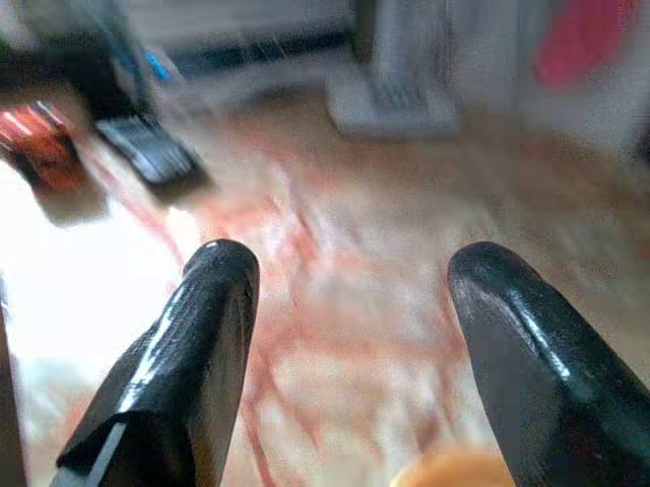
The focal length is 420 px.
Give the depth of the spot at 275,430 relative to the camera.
I'd estimate 293 mm.
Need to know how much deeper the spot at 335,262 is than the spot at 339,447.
It's 149 mm deeper.
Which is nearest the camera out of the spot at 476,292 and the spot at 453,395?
The spot at 476,292.
